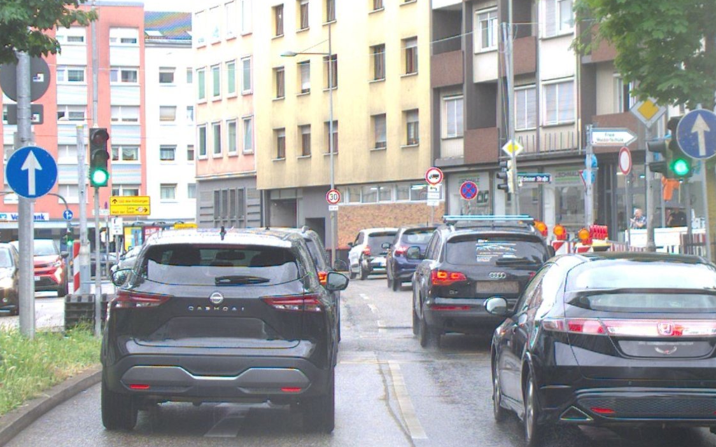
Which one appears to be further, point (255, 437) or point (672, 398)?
point (255, 437)

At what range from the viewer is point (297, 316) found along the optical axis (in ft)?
53.0

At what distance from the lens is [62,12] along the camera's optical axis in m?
19.8

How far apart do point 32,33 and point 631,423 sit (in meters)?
7.70

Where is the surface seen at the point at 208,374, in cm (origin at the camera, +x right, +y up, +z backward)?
(-110, -111, -1605)

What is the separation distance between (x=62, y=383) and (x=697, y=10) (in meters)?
10.3

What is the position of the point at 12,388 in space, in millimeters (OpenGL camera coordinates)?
(-2871, -1364, -17997)

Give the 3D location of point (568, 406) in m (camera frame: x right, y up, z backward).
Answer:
(1.44, -1.24, -14.94)

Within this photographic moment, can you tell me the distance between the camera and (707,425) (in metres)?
15.0

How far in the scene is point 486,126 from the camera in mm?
79197

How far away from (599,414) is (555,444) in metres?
0.46

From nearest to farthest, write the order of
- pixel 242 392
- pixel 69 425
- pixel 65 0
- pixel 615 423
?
1. pixel 615 423
2. pixel 242 392
3. pixel 69 425
4. pixel 65 0

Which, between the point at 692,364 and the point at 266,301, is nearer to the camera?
the point at 692,364

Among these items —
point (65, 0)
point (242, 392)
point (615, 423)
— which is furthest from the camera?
point (65, 0)

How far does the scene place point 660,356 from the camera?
583 inches

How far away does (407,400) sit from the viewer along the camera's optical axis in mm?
20823

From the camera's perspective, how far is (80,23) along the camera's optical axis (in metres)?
20.0

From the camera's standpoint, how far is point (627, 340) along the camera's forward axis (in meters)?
14.9

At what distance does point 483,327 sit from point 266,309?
12841 millimetres

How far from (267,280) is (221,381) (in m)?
0.82

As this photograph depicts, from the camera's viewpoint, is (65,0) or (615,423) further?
(65,0)

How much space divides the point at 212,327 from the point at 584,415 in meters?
2.94

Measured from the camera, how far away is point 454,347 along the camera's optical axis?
96.1 ft
